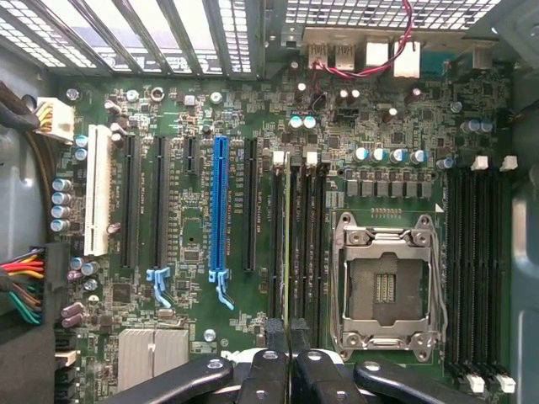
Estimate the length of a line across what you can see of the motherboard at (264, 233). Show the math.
True size ≈ 31.8 cm
Edges: (58, 239), (508, 227)
Size in the image = √((508 − 58)² + (239 − 227)²) = 450 px
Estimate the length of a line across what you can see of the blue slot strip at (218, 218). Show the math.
True size ≈ 11.0 cm
Edges: (216, 136), (221, 302)
Size in the image = √((221 − 216)² + (302 − 136)²) = 166 px
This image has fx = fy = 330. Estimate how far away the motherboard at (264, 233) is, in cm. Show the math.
Distance from the camera = focal length × true size / size in the image = 330 × 31.8 / 450 = 23.3 cm
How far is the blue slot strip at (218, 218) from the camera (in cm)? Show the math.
Distance from the camera = focal length × true size / size in the image = 330 × 11.0 / 166 = 21.9 cm
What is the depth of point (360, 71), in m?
0.221
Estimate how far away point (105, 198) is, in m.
0.223
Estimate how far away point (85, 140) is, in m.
0.222
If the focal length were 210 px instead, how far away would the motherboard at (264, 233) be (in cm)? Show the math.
Distance from the camera = focal length × true size / size in the image = 210 × 31.8 / 450 = 14.8 cm
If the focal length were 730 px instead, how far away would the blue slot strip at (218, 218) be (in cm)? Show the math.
Distance from the camera = focal length × true size / size in the image = 730 × 11.0 / 166 = 48.4 cm
